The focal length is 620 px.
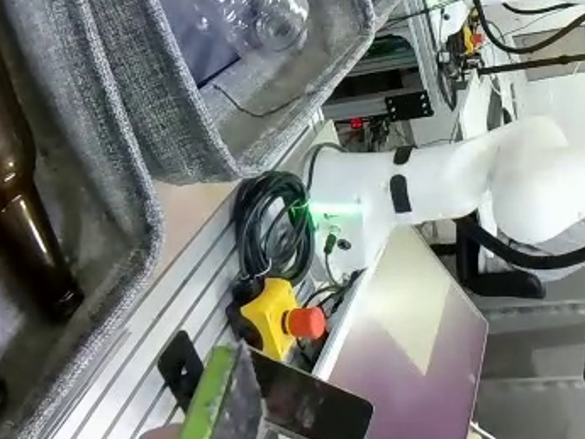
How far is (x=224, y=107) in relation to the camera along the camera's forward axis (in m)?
0.456

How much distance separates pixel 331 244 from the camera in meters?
0.900

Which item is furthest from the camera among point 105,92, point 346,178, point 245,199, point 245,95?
point 346,178

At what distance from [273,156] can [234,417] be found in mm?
259

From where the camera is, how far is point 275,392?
61.4 centimetres

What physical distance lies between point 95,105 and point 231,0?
0.680 feet

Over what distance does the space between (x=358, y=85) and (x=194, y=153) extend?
72.35 inches

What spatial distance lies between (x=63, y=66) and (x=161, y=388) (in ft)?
1.380

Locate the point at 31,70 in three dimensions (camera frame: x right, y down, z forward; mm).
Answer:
(-132, -71, 282)

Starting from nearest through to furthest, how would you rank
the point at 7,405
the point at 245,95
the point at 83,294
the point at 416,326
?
1. the point at 7,405
2. the point at 83,294
3. the point at 245,95
4. the point at 416,326

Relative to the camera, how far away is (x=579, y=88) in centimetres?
305.0

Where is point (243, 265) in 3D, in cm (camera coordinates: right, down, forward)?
(-6.2, 5.7, 76.2)

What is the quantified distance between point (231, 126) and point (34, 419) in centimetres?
26.5

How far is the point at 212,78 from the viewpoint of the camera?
48.6 centimetres

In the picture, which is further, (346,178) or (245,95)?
(346,178)

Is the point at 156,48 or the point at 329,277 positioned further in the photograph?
the point at 329,277

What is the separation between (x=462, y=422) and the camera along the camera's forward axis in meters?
1.086

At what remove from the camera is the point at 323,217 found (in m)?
0.897

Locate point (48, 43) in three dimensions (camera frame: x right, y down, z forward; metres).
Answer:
(-0.119, -0.081, 0.272)

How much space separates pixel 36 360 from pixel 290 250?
0.579 meters

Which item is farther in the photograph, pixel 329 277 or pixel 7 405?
pixel 329 277

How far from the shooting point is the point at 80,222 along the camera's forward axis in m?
0.329

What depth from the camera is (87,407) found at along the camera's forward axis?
1.708 ft
